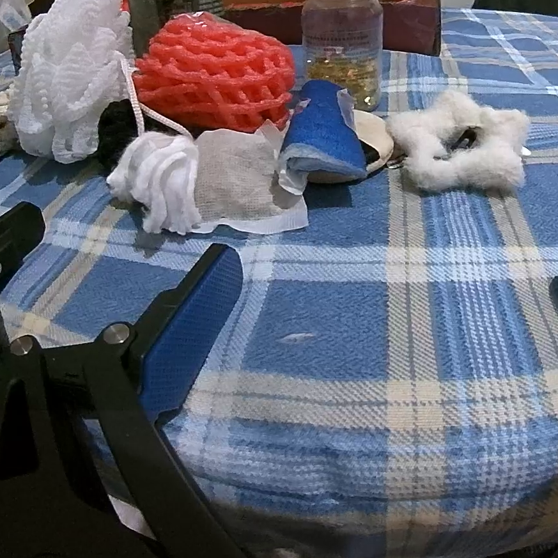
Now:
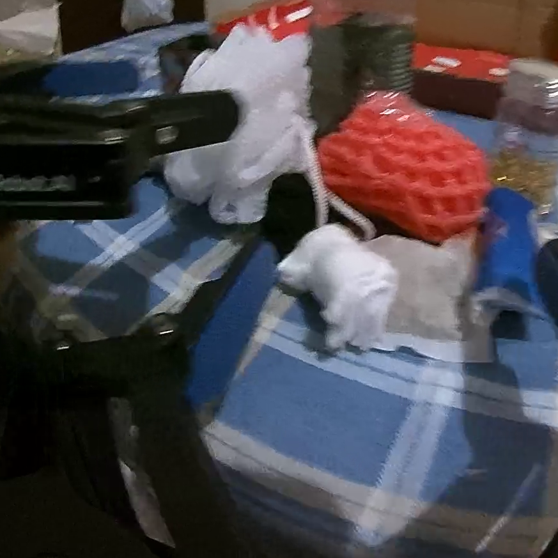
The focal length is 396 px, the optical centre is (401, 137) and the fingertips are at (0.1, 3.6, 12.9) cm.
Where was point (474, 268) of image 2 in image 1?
[285, 147]
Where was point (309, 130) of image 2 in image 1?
[127, 59]
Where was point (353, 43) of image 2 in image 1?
out of view
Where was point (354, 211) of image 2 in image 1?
[169, 120]
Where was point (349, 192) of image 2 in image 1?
[165, 104]
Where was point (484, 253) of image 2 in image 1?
[289, 127]
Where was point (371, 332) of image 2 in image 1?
[181, 211]
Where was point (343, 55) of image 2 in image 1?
out of view
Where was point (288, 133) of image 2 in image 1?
[110, 65]
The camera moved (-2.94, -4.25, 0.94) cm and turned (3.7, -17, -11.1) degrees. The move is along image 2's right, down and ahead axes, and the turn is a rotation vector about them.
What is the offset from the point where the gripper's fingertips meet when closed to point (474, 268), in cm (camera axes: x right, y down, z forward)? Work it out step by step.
Match in image 1: (285, 147)
Lens distortion: small
Without the rotation = (285, 147) rotated by (-3.7, 17, 11.1) degrees = (403, 161)
Parallax in y = 161 - 268 = -107 px
Pixels from centre = 161 - 137 = 24 px
Depth = (focal length * move down - pixels from centre * move ahead) / parallax = (396 * (-4.25) - 24 * 0.94) / (-107) = (-1683 - 22.56) / (-107) = -1705.56 / (-107) = 15.9 cm
Right of the camera: about 3.1 cm
Down from the camera: about 5.5 cm
Offset = (right, down, depth) - fingertips = (3.1, 5.5, 15.9) - (0.1, 3.6, 12.9) = (3.0, 1.9, 3.0) cm
Is that point where the fingertips would close? no
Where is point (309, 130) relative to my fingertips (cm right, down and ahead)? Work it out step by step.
Match in image 1: (127, 59)
Lens distortion: too large to triangulate
Depth by eye: about 17.3 cm
Right of the camera = (x - centre x) * depth / focal length = (309 - 401) * 17.3 / 396 = -4.0 cm
Down from the camera = (y - centre y) * depth / focal length = (130 - 137) * 17.3 / 396 = -0.3 cm
Offset = (right, down, depth) - fingertips = (-4.0, -0.3, 17.3) - (0.1, 3.6, 12.9) = (-4.1, -3.9, 4.4) cm
Is that point where the fingertips would close? no
